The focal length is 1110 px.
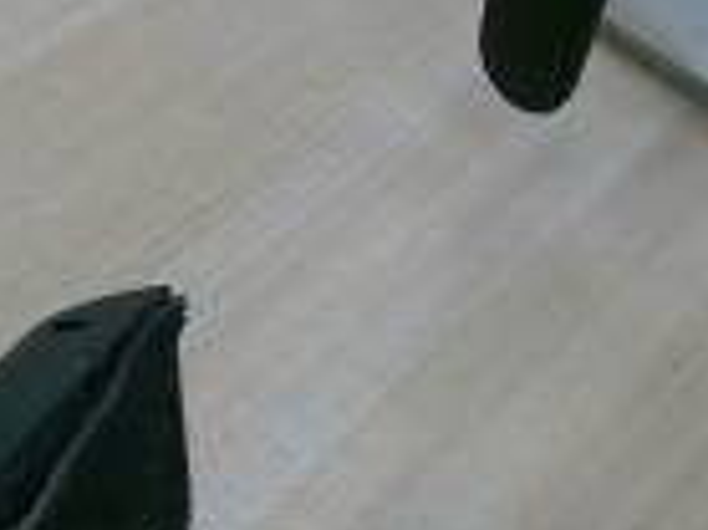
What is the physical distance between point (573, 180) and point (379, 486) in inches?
2.26

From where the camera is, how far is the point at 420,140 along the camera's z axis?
0.170 m

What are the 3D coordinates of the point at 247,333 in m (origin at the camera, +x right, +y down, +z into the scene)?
(-0.014, 0.009, 0.150)

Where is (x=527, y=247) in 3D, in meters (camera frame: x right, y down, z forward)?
(0.025, -0.003, 0.158)

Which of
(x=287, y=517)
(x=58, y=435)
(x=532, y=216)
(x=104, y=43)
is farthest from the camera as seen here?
(x=104, y=43)

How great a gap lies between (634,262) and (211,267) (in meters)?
0.060

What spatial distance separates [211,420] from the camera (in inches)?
5.61

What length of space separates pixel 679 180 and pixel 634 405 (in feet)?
0.133

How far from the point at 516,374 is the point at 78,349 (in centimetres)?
7.5

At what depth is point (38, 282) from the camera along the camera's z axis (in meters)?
0.155

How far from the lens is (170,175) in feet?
0.544

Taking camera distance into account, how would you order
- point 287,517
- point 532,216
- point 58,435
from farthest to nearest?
point 532,216 > point 287,517 > point 58,435

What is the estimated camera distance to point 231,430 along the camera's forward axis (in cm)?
14.1

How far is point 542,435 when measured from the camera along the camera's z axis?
14.0cm

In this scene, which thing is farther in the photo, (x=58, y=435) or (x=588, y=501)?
(x=588, y=501)

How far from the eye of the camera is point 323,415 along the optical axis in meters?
0.143

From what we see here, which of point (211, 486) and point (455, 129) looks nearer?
point (211, 486)

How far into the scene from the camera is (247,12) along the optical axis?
18.6 centimetres

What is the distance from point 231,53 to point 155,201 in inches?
1.24

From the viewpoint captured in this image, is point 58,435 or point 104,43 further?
point 104,43

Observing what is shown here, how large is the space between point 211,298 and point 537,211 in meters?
0.048

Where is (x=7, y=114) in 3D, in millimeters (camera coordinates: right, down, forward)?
(-51, -22, 173)

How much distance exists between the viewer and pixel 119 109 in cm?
17.3
